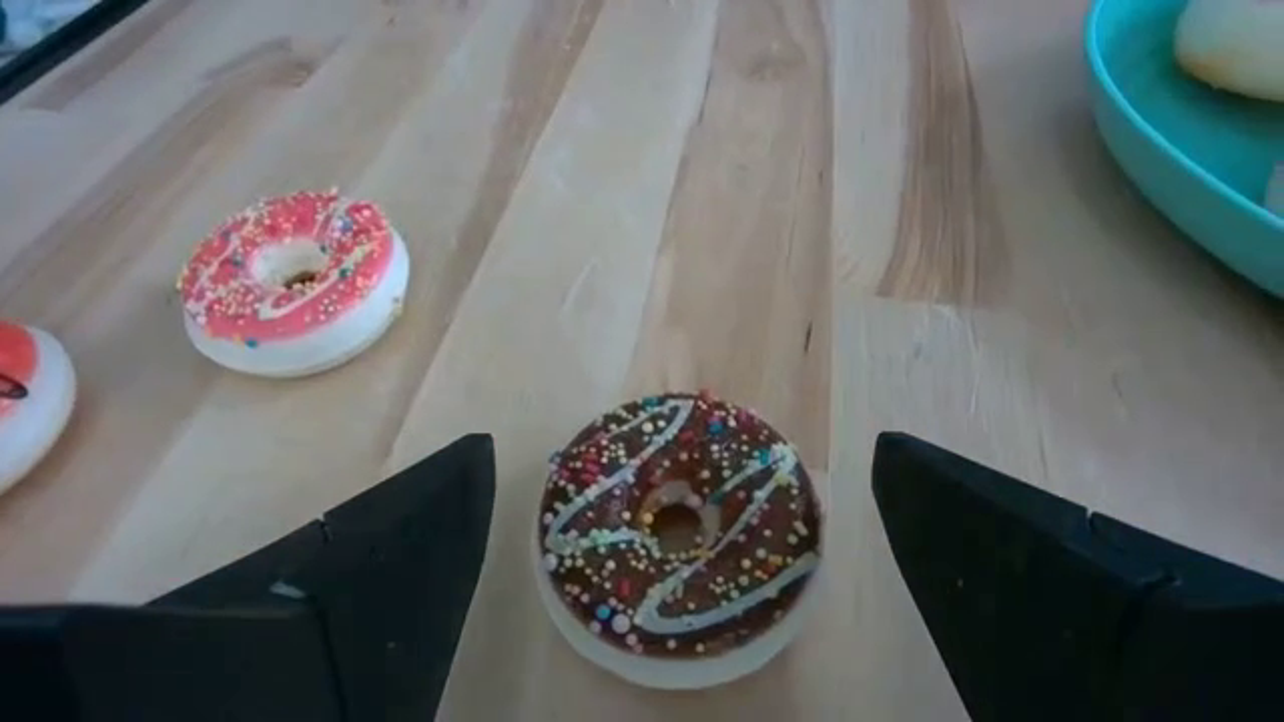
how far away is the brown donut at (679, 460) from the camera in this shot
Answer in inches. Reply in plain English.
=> Relative to the camera, the brown donut at (679, 460) sits at a depth of 4.3 inches.
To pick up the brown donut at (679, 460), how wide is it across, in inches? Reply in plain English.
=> From the image, the width of the brown donut at (679, 460) is estimated at 1.7 inches.
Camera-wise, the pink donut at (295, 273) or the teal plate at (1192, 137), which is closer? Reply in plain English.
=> Looking at the pink donut at (295, 273) and the teal plate at (1192, 137), the camera sits closer to the pink donut.
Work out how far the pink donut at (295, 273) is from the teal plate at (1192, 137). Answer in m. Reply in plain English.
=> The distance of the pink donut at (295, 273) from the teal plate at (1192, 137) is about 0.241 metres.
